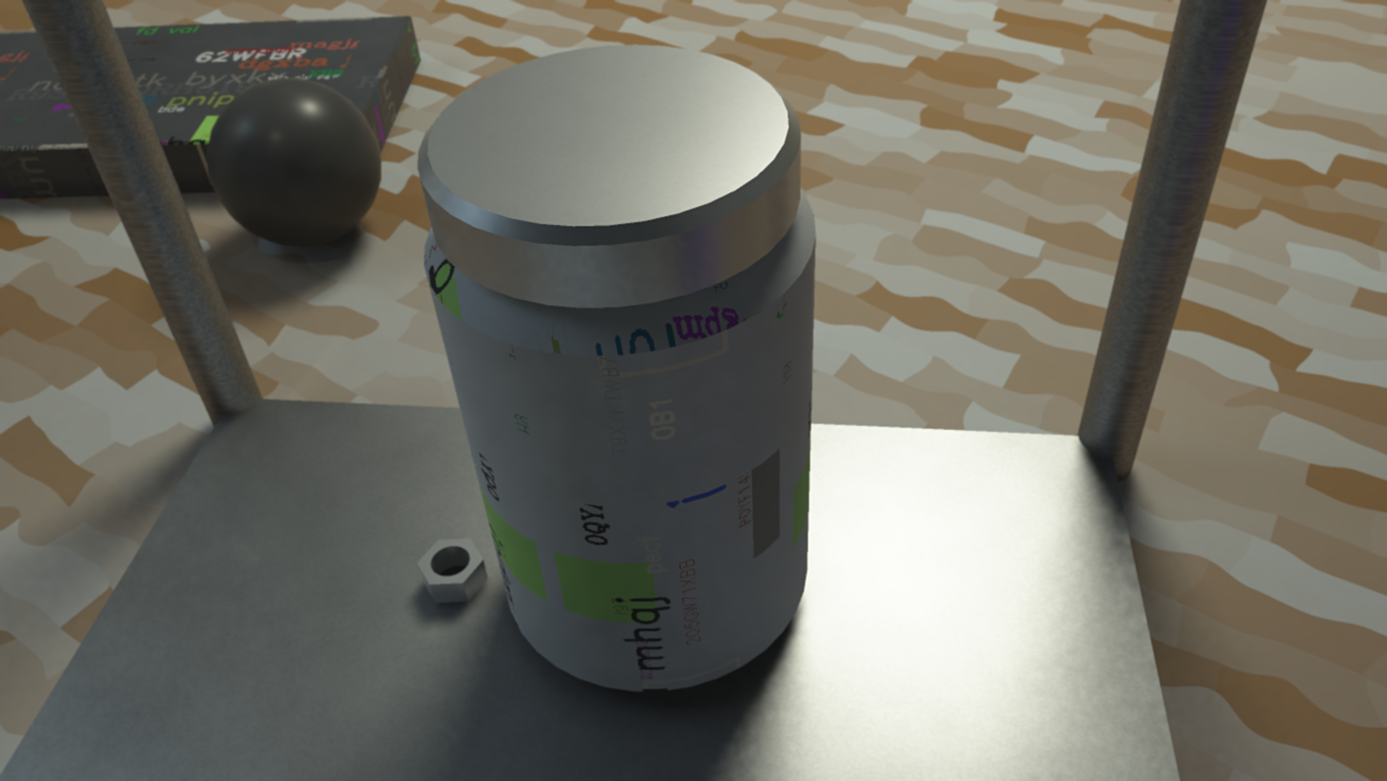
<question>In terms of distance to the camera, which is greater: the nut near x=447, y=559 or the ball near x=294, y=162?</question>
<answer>the ball</answer>
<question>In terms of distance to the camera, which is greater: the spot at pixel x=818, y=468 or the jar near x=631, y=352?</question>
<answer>the spot at pixel x=818, y=468</answer>
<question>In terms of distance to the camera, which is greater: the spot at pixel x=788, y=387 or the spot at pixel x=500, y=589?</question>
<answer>the spot at pixel x=500, y=589</answer>
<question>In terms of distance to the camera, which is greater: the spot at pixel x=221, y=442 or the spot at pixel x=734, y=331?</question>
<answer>the spot at pixel x=221, y=442</answer>
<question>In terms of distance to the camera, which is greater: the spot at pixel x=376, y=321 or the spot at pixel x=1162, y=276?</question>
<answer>the spot at pixel x=376, y=321</answer>
